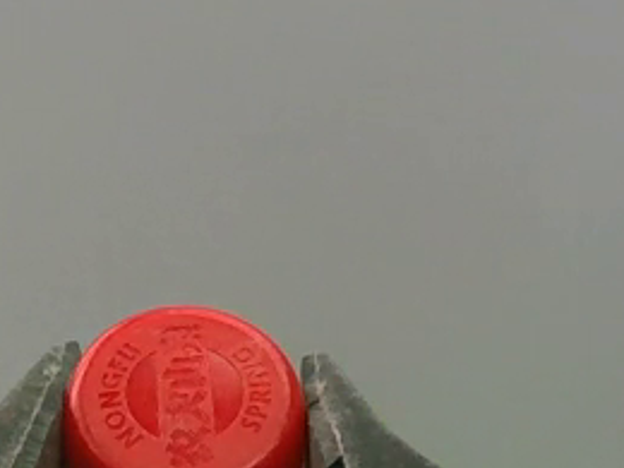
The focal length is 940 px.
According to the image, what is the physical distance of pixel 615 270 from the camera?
16.75 inches

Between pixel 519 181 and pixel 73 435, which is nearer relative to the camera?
pixel 73 435

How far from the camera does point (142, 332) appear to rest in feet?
0.41

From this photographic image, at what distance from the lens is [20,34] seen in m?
0.37

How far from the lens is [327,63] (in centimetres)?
39.2

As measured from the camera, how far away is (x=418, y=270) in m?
0.41

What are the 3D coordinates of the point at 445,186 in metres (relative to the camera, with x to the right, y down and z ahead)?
(0.056, -0.020, 0.407)

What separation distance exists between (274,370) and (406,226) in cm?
28.9

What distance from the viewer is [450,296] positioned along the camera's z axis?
41.4 cm

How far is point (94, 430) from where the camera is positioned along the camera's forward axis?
0.11 meters

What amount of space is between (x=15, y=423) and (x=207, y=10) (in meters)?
0.29

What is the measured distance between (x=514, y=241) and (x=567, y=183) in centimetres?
3.4

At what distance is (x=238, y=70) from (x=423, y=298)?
4.94 inches

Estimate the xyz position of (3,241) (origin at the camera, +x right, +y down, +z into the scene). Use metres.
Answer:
(-0.127, 0.003, 0.379)

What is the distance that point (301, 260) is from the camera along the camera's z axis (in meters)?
0.40

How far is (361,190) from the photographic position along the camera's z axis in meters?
0.40

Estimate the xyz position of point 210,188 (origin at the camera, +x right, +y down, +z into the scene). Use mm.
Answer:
(-43, -19, 390)

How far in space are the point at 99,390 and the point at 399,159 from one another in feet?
0.97

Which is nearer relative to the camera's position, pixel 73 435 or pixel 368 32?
pixel 73 435

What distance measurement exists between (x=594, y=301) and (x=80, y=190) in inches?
9.01
